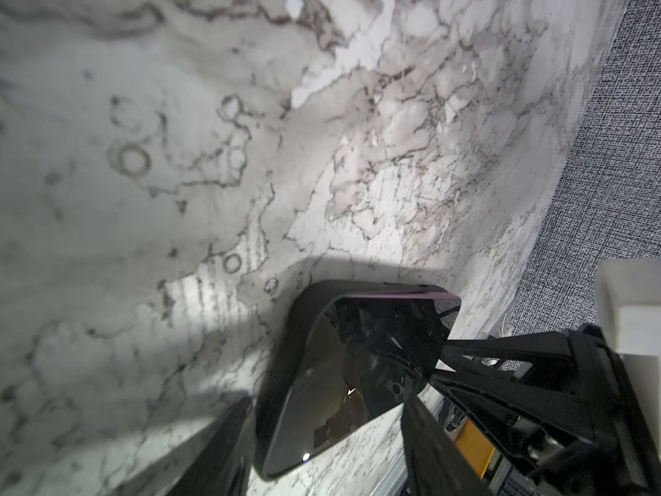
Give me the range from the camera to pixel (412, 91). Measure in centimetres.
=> Looks like 10.7 centimetres.
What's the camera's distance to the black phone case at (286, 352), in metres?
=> Depth: 0.094 metres.
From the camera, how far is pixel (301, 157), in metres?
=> 0.079 metres from the camera.
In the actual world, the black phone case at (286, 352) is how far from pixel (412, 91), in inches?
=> About 4.0 inches apart.
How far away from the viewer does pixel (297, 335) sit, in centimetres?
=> Pixel (297, 335) sits about 9.2 centimetres away.
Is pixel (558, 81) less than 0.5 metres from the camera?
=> yes
